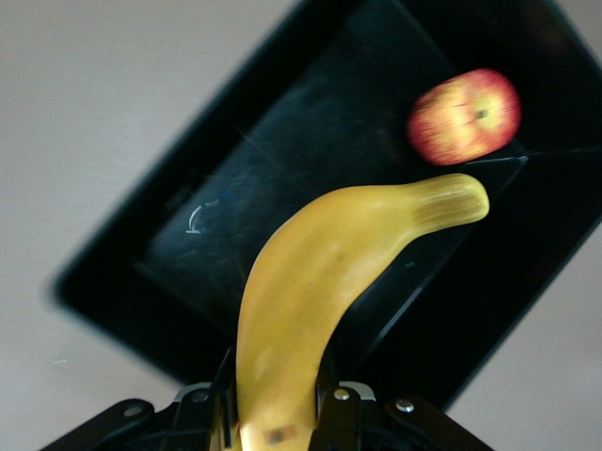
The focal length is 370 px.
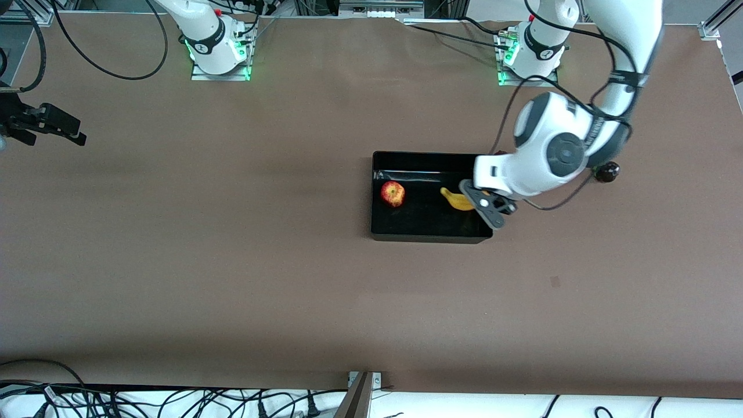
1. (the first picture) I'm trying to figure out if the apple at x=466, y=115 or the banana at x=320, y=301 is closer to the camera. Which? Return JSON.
{"value": "banana"}
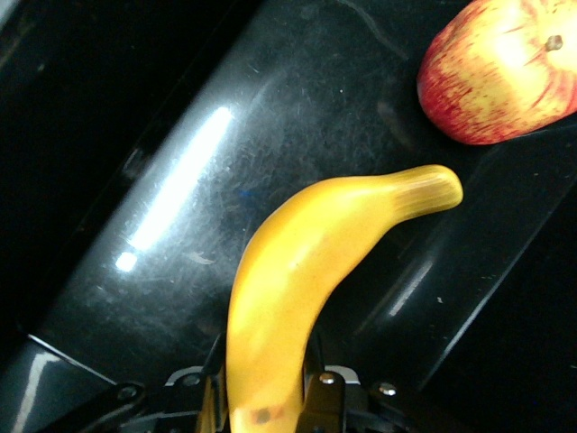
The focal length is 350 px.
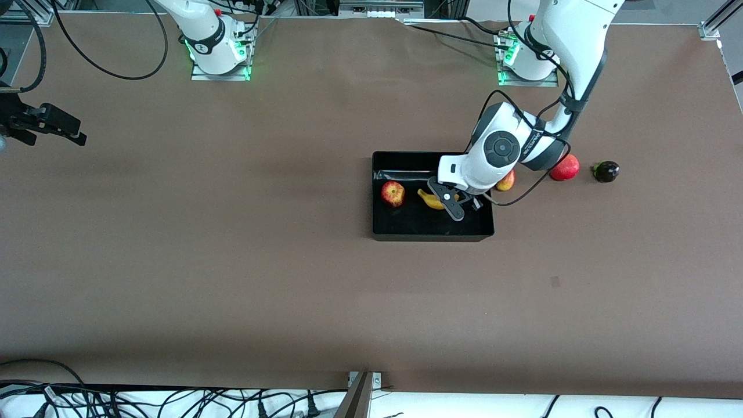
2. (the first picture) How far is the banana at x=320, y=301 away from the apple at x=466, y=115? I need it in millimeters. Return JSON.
{"value_mm": 203}
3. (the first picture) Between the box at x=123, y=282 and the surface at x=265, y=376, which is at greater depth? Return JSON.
{"value": "box at x=123, y=282"}
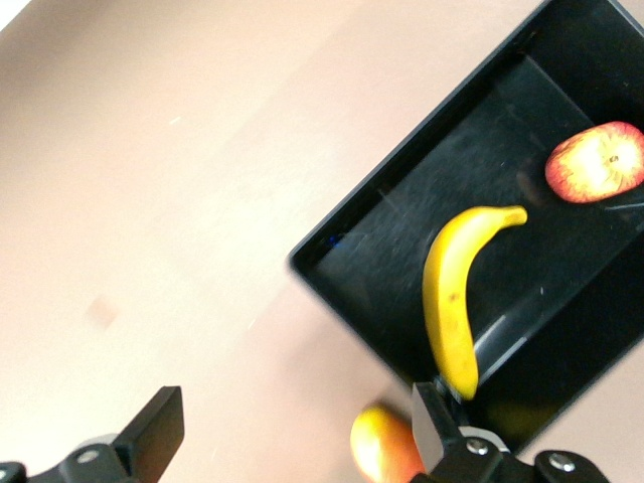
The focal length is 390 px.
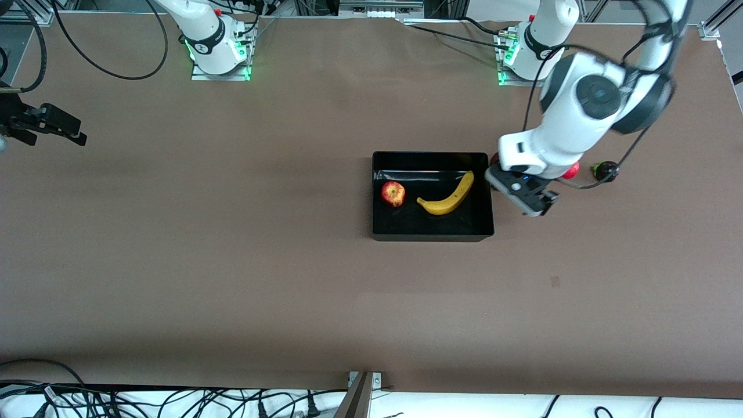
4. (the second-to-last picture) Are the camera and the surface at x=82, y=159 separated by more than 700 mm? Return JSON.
{"value": false}
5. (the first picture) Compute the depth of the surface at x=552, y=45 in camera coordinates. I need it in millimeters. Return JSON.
{"value_mm": 241}
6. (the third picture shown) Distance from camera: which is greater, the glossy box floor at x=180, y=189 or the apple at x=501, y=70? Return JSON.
{"value": "glossy box floor"}
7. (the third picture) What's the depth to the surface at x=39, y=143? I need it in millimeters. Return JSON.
{"value_mm": 123}
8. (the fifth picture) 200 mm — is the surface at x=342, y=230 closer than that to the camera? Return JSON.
{"value": false}
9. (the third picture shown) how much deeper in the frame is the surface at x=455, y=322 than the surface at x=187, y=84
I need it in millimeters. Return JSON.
{"value_mm": 32}
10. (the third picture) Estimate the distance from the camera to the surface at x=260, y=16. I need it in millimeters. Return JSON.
{"value_mm": 182}
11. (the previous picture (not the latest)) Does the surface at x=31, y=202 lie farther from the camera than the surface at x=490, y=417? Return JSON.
{"value": true}
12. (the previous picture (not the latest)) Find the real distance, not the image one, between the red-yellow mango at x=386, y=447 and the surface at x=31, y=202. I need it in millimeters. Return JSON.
{"value_mm": 435}
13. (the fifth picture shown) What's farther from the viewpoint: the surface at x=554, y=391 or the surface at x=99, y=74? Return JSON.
{"value": "surface at x=99, y=74"}
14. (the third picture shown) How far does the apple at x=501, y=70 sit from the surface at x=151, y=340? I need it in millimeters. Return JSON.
{"value_mm": 214}
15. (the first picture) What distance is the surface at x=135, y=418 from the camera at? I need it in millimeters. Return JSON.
{"value_mm": 105}
